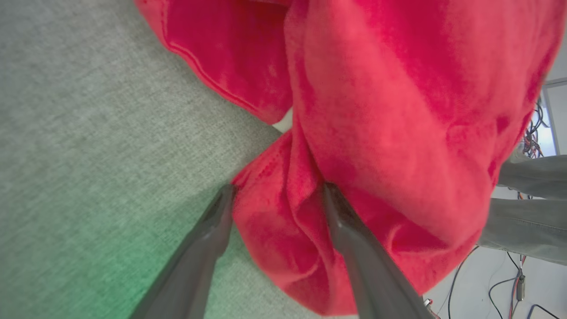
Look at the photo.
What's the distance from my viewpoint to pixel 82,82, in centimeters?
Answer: 7.2
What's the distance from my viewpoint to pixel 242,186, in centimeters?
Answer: 9.7
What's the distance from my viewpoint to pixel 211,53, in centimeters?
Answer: 8.5
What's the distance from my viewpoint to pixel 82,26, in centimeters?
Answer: 7.2
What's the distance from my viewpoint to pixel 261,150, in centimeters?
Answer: 10.2
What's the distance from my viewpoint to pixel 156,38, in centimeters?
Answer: 8.2
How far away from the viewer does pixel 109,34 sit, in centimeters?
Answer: 7.5
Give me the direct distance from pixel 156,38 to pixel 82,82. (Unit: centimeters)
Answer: 3.1
